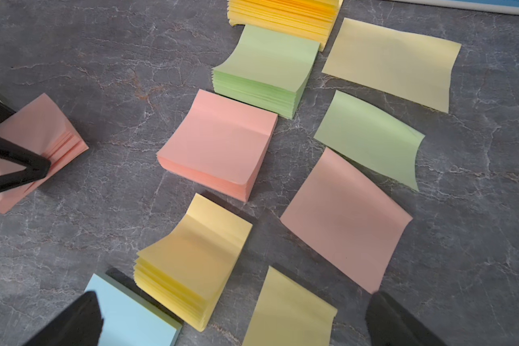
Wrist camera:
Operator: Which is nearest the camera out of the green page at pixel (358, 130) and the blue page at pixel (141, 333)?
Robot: The blue page is nearer the lens.
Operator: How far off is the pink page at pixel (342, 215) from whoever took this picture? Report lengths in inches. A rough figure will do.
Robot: Roughly 8 in from the viewpoint.
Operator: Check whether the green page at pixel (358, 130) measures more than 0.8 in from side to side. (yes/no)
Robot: Yes.
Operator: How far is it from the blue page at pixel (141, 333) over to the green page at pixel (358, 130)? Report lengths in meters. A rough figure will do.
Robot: approx 0.22 m
